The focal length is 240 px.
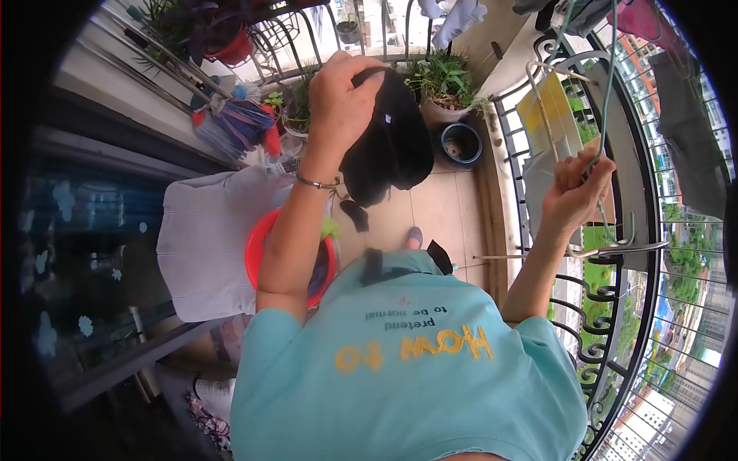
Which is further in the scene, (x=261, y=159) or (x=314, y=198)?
(x=261, y=159)

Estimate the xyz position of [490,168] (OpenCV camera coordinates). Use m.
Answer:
(0.654, -0.411, 1.273)

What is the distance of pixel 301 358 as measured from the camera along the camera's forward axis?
196mm

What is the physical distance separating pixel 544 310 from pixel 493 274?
1.116 m

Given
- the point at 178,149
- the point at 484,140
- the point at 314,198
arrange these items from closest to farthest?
the point at 314,198 → the point at 178,149 → the point at 484,140

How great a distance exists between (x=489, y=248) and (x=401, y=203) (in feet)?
2.043

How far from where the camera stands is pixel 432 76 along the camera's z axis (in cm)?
102.4

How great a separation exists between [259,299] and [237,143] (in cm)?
94.6

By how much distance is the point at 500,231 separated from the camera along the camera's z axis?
1.268 m

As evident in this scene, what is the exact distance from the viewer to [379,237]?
1456mm

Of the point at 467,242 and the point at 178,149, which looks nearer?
the point at 178,149

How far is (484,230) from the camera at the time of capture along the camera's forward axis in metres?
1.392

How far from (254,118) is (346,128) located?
36.19 inches

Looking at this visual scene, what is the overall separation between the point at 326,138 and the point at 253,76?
1716 mm

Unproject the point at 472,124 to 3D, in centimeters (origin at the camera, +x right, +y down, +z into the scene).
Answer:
(55.2, -67.9, 123.9)

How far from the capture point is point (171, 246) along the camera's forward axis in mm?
608

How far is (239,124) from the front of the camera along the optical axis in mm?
799

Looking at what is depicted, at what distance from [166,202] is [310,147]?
788 mm

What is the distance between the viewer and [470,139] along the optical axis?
1298mm

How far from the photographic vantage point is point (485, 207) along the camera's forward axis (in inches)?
52.96

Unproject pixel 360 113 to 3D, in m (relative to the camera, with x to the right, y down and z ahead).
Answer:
(-0.019, -0.114, 0.198)

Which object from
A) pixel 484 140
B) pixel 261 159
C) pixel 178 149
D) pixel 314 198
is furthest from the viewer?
pixel 261 159

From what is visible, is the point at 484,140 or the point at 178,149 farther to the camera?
the point at 484,140
